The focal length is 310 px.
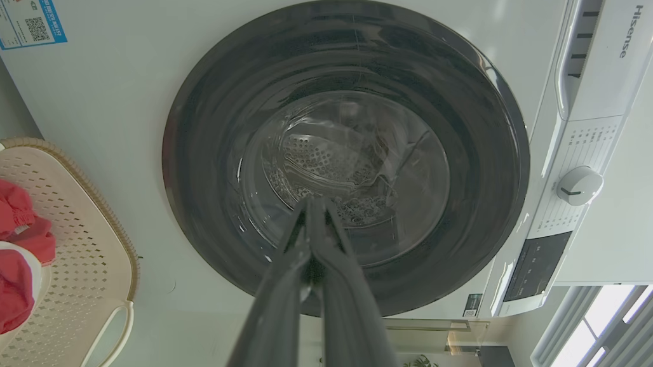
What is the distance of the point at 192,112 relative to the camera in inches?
15.04

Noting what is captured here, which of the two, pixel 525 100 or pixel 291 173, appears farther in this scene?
pixel 291 173

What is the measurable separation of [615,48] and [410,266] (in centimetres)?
37.8

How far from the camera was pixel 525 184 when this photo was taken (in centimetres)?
40.2

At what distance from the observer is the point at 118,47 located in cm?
37.6

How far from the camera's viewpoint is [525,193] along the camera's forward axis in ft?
1.34

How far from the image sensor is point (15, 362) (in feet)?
1.19

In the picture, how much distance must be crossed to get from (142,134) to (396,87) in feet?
1.15

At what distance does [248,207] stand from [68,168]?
0.24 m

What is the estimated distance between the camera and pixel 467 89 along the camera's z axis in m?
0.35

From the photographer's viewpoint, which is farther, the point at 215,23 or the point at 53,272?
the point at 53,272

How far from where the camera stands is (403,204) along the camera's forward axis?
19.26 inches

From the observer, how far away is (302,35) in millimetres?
344

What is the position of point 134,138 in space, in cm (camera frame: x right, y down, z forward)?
(-27.6, -6.5, 43.4)

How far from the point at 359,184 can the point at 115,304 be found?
1.408 feet

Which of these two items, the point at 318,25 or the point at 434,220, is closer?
the point at 318,25

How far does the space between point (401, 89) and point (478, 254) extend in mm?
256

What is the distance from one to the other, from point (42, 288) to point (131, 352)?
0.32m

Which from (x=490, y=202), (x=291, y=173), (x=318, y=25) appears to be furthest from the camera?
(x=291, y=173)

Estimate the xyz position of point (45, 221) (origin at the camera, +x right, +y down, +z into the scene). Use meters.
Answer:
(-0.399, 0.054, 0.408)

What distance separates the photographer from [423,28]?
1.092 feet

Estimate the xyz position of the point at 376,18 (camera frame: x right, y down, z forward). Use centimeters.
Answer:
(5.2, -17.1, 33.2)

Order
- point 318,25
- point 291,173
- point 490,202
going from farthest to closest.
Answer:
point 291,173
point 490,202
point 318,25
